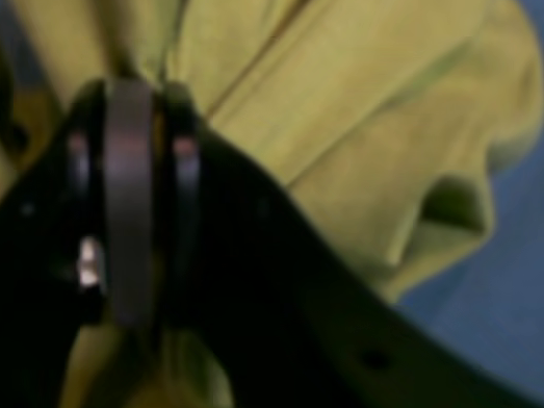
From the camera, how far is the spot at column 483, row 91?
179 mm
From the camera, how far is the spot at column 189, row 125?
94 mm
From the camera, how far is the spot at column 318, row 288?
70 mm
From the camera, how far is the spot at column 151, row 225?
94 mm
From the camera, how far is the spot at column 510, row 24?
198 mm
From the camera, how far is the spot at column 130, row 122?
93 mm
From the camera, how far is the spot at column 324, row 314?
66 mm
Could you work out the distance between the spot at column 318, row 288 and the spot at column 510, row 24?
160 mm
